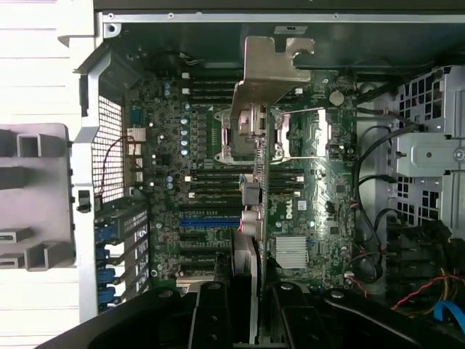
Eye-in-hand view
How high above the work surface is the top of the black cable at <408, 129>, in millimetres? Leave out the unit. 65
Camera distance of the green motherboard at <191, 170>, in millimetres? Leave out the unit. 376
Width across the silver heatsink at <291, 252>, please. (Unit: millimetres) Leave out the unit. 43
